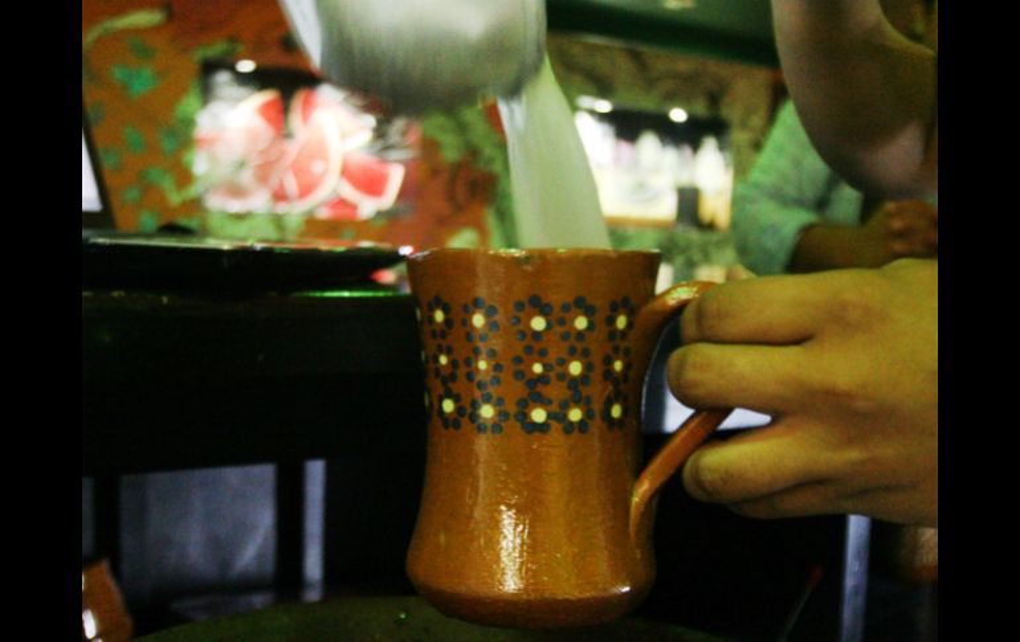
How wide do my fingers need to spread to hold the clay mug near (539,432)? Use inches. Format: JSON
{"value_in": 3.9}
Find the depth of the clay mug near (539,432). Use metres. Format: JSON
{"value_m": 0.544}
